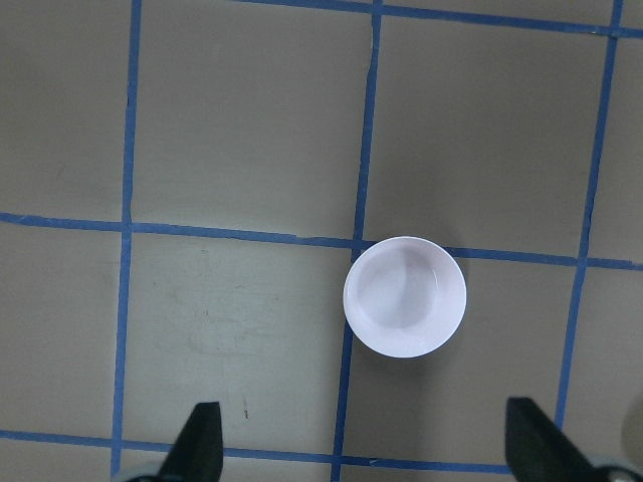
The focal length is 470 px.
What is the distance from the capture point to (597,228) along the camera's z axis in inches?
19.55

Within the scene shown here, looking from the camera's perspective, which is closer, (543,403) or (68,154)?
(68,154)

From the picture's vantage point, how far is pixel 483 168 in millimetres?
489

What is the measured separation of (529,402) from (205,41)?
1.493ft

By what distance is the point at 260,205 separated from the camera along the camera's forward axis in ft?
1.60

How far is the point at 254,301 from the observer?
0.50 meters

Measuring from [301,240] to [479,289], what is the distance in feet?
0.65

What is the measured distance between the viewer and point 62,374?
50.4 centimetres

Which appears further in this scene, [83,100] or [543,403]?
[543,403]

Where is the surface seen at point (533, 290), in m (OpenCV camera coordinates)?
(0.226, 0.052, 0.502)

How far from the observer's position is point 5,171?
1.580ft

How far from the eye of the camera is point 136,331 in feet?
1.64

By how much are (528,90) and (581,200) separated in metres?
0.13

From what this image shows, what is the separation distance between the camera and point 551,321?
1.659 feet

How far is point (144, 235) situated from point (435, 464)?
0.41 m

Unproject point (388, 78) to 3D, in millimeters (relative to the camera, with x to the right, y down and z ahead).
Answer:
(66, -169, 479)

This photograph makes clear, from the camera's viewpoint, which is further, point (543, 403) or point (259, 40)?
point (543, 403)

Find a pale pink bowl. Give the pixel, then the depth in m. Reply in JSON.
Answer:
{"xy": [406, 297], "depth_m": 0.499}
